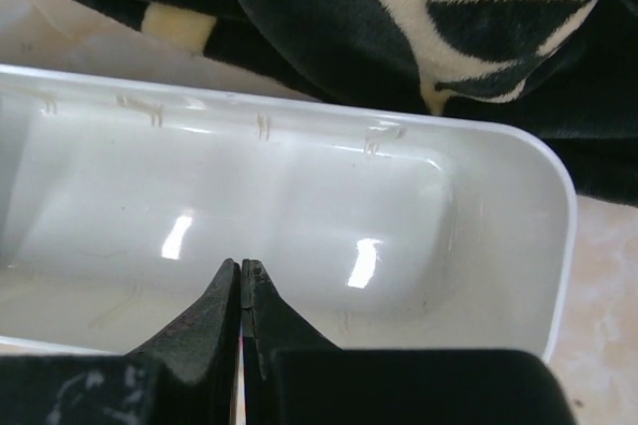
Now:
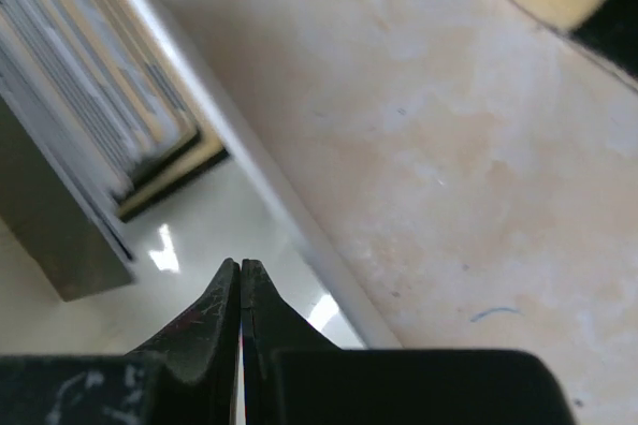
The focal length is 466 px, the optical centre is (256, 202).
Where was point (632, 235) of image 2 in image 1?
[308, 180]
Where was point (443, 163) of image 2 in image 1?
[156, 161]
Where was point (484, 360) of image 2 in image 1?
on the gripper
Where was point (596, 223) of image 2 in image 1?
[279, 177]
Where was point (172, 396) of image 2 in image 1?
on the gripper
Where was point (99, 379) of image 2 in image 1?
on the gripper
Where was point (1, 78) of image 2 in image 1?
out of view
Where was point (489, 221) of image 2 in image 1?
[202, 194]
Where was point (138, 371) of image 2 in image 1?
on the gripper
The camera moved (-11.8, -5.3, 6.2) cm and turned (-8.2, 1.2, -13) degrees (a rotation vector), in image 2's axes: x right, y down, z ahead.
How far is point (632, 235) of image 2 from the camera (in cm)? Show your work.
In image 1: (308, 180)
Lens distortion: small
With the camera's turn undone = (308, 180) rotated by (8.2, -1.2, 13) degrees = (310, 124)
Shift in x = 310 - 632 = -322 px
Pixels from centre = 310 - 256 = 54 px
Depth = (focal length × move right - pixels from centre × move ahead) / shift = (466 × (-11.8) - 54 × 6.2) / (-322) = (-5498.8 - 334.8) / (-322) = -5833.6 / (-322) = 18.1 cm
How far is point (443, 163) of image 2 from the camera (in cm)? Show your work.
In image 1: (156, 161)
Lens distortion: small
With the camera's turn undone = (156, 161) rotated by (8.2, -1.2, 13) degrees = (163, 69)
Shift in x = 163 - 443 = -280 px
Pixels from centre = 163 - 256 = -93 px
Depth = (focal length × move right - pixels from centre × move ahead) / shift = (466 × (-11.8) - (-93) × 6.2) / (-280) = (-5498.8 - (-576.6)) / (-280) = -4922.2 / (-280) = 17.6 cm
